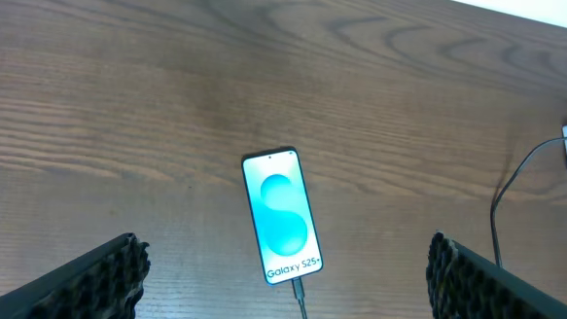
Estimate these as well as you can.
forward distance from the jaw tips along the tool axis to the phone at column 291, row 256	9 in.
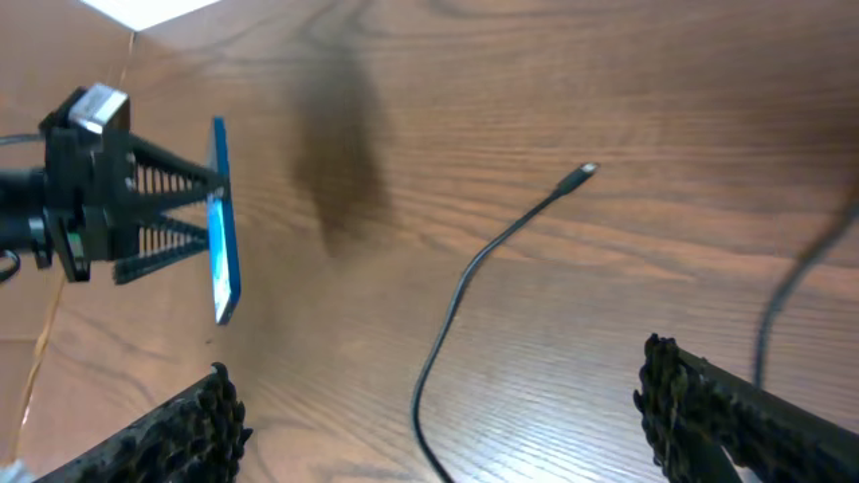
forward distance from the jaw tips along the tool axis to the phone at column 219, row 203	9 in.
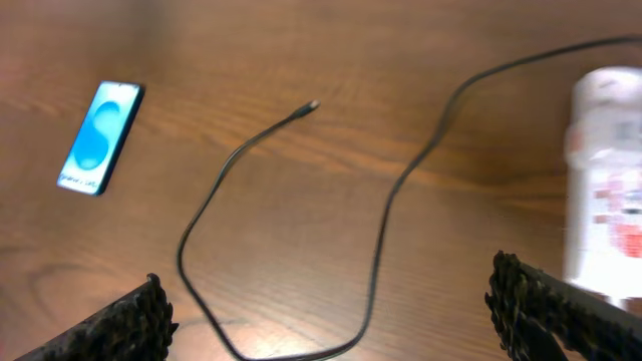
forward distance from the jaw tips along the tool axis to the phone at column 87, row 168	12 in.
